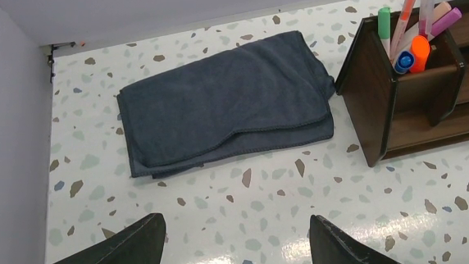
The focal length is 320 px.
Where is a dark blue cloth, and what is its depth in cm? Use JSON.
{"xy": [257, 96], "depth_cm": 46.7}
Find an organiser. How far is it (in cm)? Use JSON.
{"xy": [406, 114], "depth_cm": 40.8}
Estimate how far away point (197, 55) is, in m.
0.521
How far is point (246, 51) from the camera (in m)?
0.500
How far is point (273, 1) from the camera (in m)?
0.558
